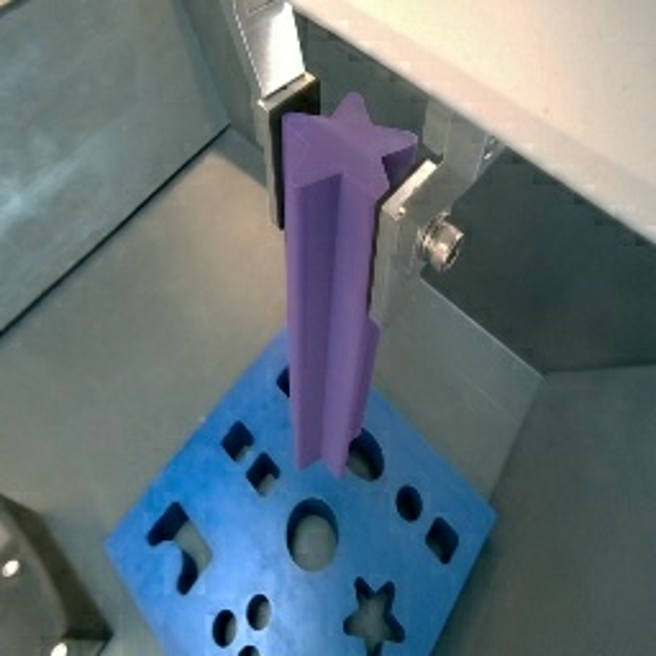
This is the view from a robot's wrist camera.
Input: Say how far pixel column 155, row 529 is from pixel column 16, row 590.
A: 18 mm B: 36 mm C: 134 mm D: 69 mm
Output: C: 134 mm
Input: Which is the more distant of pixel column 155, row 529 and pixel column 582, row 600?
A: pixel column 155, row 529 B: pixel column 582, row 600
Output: A: pixel column 155, row 529
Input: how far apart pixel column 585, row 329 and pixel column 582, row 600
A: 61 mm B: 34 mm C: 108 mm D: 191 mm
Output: D: 191 mm
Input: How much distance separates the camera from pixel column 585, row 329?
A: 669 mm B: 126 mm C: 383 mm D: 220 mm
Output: C: 383 mm
